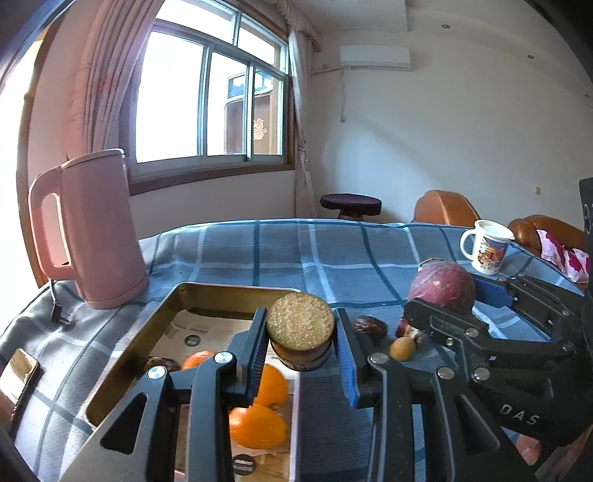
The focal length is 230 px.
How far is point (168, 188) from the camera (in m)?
1.068
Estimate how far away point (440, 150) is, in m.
1.931
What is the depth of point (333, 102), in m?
2.199
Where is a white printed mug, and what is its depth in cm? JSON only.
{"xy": [485, 246], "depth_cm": 35.4}
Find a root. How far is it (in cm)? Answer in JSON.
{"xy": [443, 287], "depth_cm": 11.3}
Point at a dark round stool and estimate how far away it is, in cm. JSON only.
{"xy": [350, 205], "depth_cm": 206.4}
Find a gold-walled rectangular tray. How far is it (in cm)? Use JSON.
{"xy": [155, 315], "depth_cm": 19.1}
